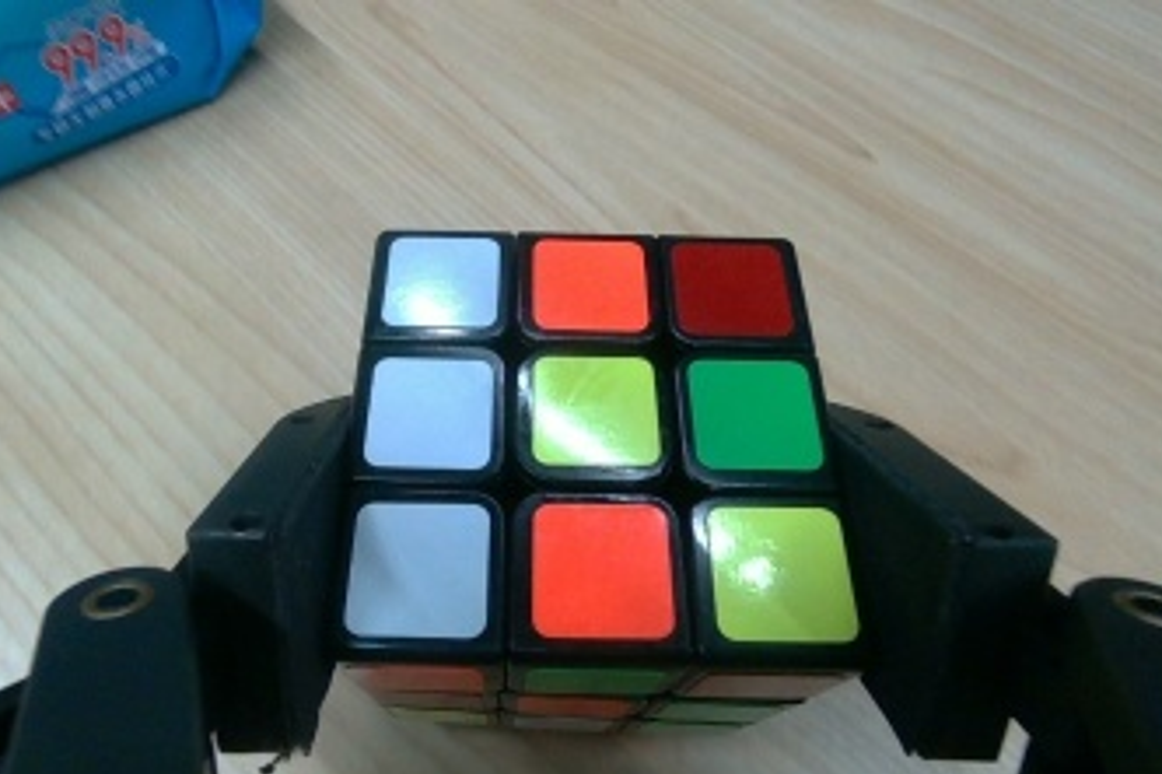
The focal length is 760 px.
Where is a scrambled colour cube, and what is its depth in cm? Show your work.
Pixel: (586, 429)
Opposite edges: (355, 481), (838, 481)
Span in the image = 838 - 355 = 483 px
True span ≈ 4.8 cm
Depth = focal length · true span / span in the image = 760 · 4.8 / 483 = 7.6 cm
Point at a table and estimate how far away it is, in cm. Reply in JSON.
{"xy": [988, 211], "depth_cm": 20.3}
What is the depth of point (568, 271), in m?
0.09
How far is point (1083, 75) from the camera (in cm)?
23.4
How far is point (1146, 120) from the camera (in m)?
0.23
